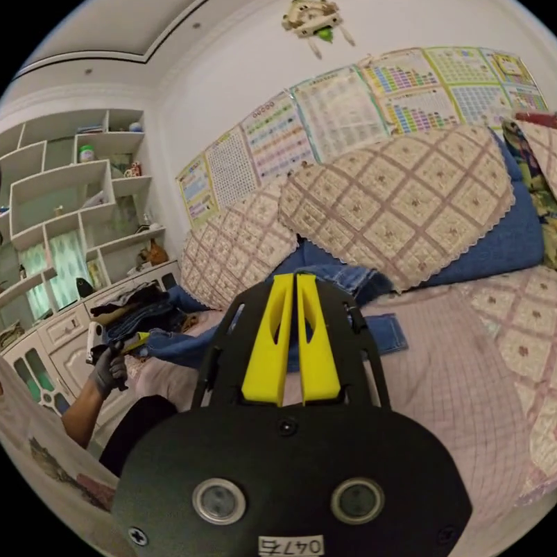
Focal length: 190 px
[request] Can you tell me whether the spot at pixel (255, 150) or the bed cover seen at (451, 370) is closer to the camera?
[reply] the bed cover seen at (451, 370)
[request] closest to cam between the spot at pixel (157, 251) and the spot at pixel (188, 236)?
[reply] the spot at pixel (188, 236)
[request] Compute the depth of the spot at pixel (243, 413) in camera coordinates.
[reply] 5 centimeters
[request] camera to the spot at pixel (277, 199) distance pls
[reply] 109 centimeters
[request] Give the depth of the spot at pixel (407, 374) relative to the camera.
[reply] 39 centimeters
